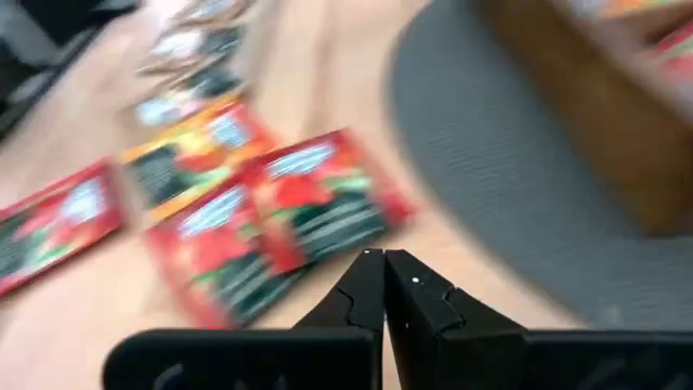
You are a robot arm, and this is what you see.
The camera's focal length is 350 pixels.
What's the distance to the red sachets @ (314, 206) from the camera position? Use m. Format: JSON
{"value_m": 0.167}
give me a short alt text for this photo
black gripper above colorful packets on a wooden surface
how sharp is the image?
pretty blurry
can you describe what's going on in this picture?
several colorful packets, mostly red with one orange-yellow, are scattered on a light wooden surface. a round gray mat sits to the right with a brown object on it, and a black gripper pokes in from the bottom.
